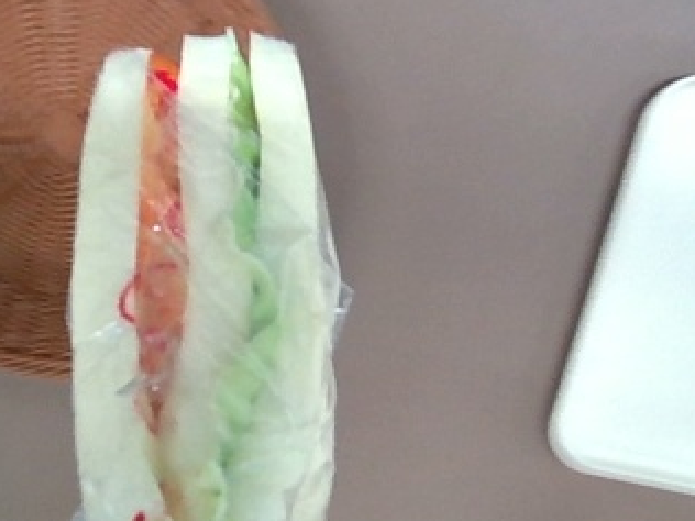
Of the point at 350,247 and the point at 251,262, which is a longer way from the camera? I'd go with the point at 350,247.
please estimate depth for the sandwich at 199,326
(in cm) Looks like 13.5 centimeters.
Quick one: how much further out is the point at 561,346 than the point at 234,451 (cm)? by 43.6 centimeters
Estimate the distance that separates the point at 658,78 and the sandwich at 199,326. (in cm) Approximately 45.0 centimeters.
For my depth test, please say which of the point at 157,80 and the point at 511,29 is the farther object. The more distant is the point at 511,29.
Please report the distance between the lens and the point at 658,78. (in cm) It's about 51.6 centimeters away.
